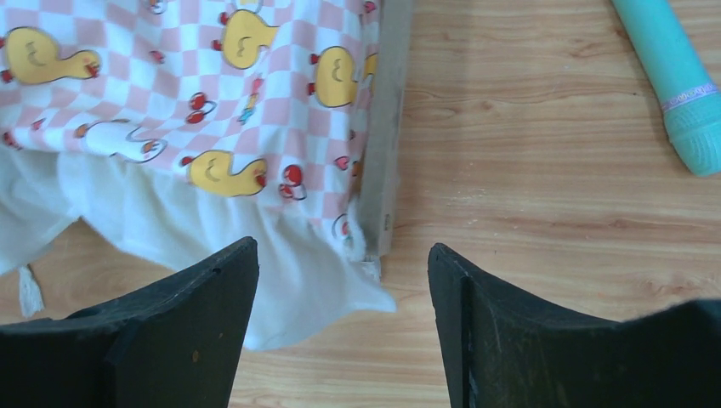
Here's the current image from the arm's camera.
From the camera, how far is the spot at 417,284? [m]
I'd say 0.344 m.
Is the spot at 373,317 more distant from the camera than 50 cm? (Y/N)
N
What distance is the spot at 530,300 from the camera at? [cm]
About 8.3 cm from the camera.
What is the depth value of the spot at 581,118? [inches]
It's about 13.4 in away.
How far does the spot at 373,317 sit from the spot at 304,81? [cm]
22.9 cm
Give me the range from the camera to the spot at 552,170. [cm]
The camera is 33.9 cm from the spot at 552,170.
